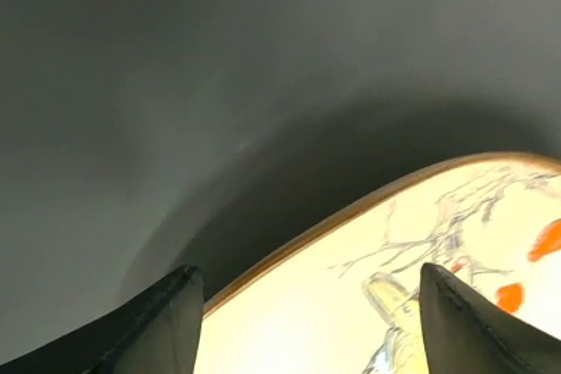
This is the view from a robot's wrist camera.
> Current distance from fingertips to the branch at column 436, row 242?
7.6 cm.
